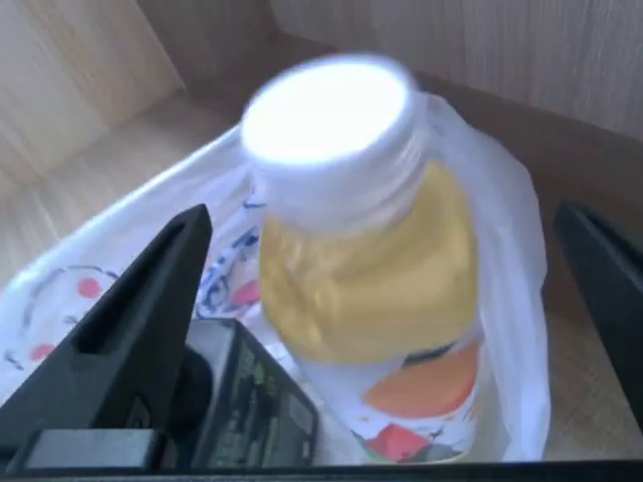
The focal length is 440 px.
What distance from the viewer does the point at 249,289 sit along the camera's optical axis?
26.7 cm

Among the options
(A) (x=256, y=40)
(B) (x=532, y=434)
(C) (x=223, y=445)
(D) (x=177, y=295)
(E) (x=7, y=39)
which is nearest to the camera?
(D) (x=177, y=295)

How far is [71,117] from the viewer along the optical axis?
47.3cm

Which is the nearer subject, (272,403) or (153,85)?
(272,403)

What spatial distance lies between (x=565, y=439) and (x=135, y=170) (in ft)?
1.367

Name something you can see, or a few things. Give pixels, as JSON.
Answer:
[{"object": "bottle", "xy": [366, 289]}]

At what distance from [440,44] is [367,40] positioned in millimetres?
93

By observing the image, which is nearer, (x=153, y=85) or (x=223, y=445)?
(x=223, y=445)

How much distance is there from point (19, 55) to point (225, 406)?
0.439 m

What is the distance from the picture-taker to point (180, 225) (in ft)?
0.360

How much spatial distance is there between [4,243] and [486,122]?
17.47 inches

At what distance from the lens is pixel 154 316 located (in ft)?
0.287

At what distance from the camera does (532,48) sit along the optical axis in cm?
28.8

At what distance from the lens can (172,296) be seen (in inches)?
3.77

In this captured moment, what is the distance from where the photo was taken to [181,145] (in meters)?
0.454

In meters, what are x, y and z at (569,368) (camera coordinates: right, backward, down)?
(0.126, -0.214, 0.065)

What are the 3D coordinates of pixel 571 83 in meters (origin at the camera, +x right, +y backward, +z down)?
(0.166, -0.280, -0.105)

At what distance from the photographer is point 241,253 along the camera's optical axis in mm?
268
